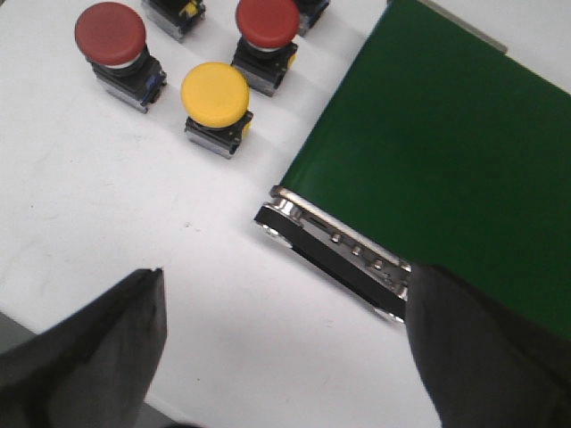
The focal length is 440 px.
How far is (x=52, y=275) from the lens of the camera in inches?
11.22

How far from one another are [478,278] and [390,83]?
125 mm

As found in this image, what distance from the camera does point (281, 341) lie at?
0.296m

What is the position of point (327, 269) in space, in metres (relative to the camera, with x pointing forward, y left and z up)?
(0.274, -0.026, -0.047)

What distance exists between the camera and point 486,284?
0.250m

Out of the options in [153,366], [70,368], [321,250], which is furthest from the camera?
[321,250]

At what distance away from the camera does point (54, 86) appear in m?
0.309

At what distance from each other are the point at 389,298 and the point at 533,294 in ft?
0.266

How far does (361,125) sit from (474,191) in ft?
0.253

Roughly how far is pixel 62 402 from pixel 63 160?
0.268 m

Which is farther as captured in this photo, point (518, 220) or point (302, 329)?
point (302, 329)

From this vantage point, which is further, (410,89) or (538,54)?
(538,54)

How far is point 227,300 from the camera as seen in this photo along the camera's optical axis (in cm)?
29.6

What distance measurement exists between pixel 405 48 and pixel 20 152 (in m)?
0.261

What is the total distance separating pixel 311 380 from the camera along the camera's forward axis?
29.4cm

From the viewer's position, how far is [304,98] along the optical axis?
0.328 m

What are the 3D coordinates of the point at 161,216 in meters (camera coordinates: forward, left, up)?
(0.301, 0.085, -0.015)

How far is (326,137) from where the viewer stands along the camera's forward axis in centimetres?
25.3

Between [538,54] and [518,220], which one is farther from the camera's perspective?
[538,54]

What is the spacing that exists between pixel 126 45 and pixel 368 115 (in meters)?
0.142

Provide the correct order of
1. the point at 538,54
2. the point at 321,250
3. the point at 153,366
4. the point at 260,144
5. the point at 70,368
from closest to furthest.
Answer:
the point at 70,368, the point at 153,366, the point at 321,250, the point at 260,144, the point at 538,54

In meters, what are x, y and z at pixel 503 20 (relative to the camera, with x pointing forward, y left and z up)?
(0.364, -0.179, 0.144)

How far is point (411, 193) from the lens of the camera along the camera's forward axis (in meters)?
0.254
